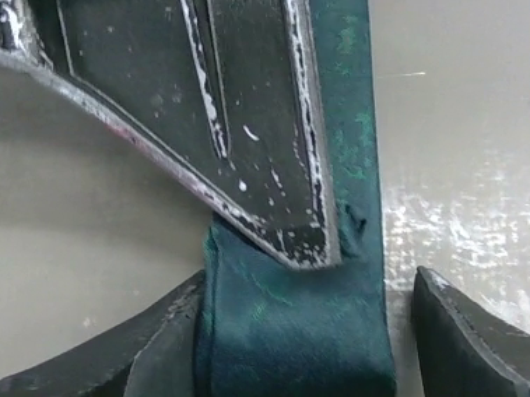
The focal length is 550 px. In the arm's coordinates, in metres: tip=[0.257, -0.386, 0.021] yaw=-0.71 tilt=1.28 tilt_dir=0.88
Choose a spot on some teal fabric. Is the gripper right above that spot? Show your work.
Teal fabric: pixel (294, 344)
Where the gripper would land: (315, 283)
Offset right in the picture ≈ -0.003 m
Offset up in the picture ≈ -0.020 m
Picture right, in the arm's axes = (cos(yaw), sin(yaw)) = (cos(-0.71), sin(-0.71)) = (0.758, -0.652)
Picture up, in the arm's axes = (-sin(yaw), cos(yaw)) = (0.652, 0.758)
Move = offset right · picture right + offset up · picture up = -0.003 · (0.758, -0.652) + (-0.020) · (0.652, 0.758) = (-0.015, -0.013) m
Goal = tip + move = (0.257, -0.386) + (-0.015, -0.013) = (0.242, -0.399) m
Length of the move = √((-0.015)² + (-0.013)²) = 0.01985 m
Lined up (within 0.02 m)? 0.01985 < 0.02, so yes
